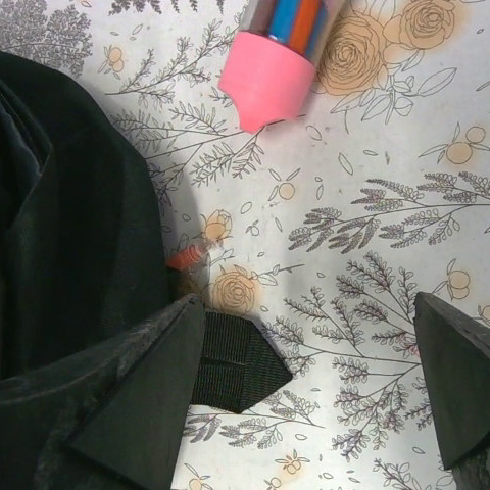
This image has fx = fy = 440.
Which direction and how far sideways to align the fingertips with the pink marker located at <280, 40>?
About 1.3 cm to the left.

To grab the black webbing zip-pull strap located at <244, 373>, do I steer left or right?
It's left for the black webbing zip-pull strap located at <244, 373>.

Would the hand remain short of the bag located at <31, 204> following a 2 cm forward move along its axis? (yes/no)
yes

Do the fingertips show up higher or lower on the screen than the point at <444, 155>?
The fingertips are lower in the photo.

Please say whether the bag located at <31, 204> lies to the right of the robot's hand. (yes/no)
no

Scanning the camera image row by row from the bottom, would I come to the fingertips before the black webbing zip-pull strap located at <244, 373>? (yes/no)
No.

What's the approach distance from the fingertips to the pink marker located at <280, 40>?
The pink marker located at <280, 40> is 12.5 cm ahead.

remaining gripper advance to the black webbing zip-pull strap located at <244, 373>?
Something like 1.9 cm.

